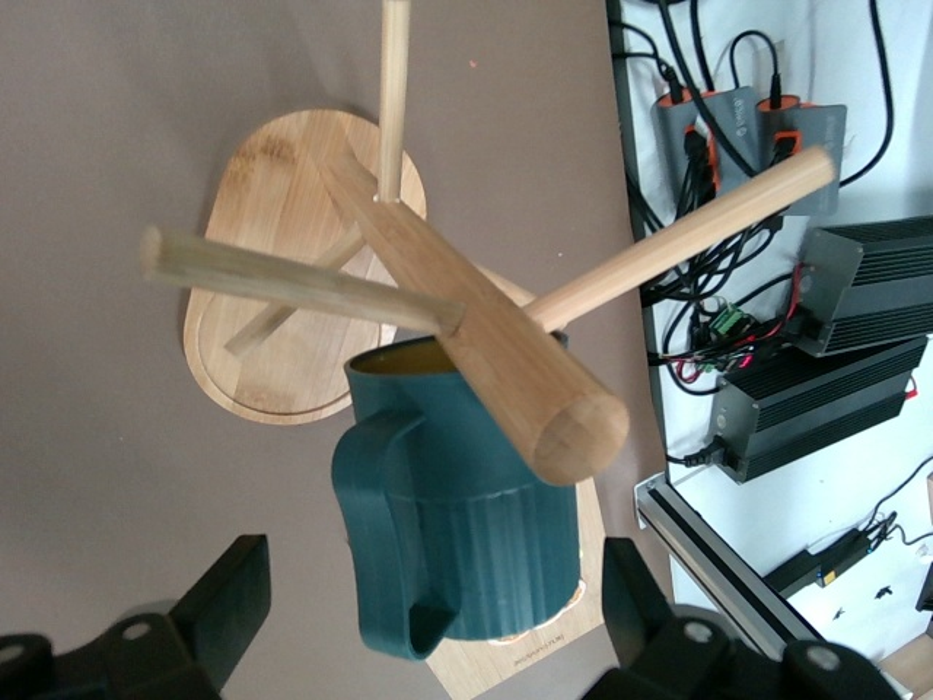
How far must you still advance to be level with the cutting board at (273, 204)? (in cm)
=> The gripper's remaining advance to be level with the cutting board at (273, 204) is 18.7cm.
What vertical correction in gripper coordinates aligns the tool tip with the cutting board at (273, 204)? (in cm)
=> The up/down offset of the cutting board at (273, 204) from the tool axis, in the end effector's frame, is 13.8cm up.
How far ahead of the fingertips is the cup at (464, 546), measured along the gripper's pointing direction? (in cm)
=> Looking down the gripper's axis, the fingertips are behind the cup at (464, 546) by 1.4cm.
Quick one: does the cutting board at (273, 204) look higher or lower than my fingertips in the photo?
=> In the photo, the cutting board at (273, 204) appears higher than the fingertips.
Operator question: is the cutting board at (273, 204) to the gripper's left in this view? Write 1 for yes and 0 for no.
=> 1
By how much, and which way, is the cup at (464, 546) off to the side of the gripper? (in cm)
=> The lateral shift required before the jaws line up with the cup at (464, 546) is 0.8cm to the right.
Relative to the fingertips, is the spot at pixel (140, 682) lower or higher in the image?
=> In the image, the spot at pixel (140, 682) appears lower than the fingertips.
